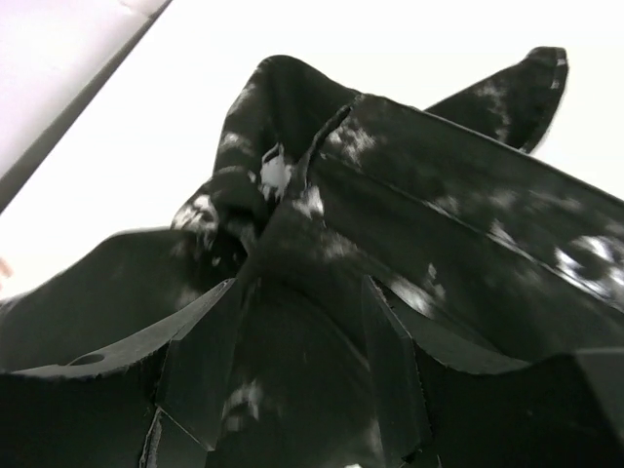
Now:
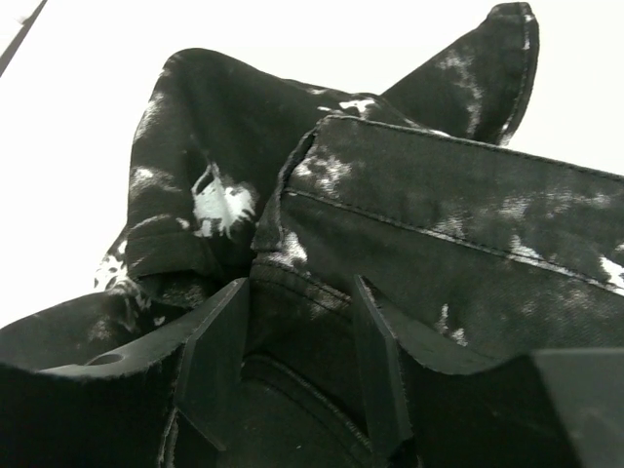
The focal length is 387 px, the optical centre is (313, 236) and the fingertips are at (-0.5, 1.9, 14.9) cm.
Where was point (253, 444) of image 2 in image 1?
[270, 369]
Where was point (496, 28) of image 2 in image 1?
[530, 68]
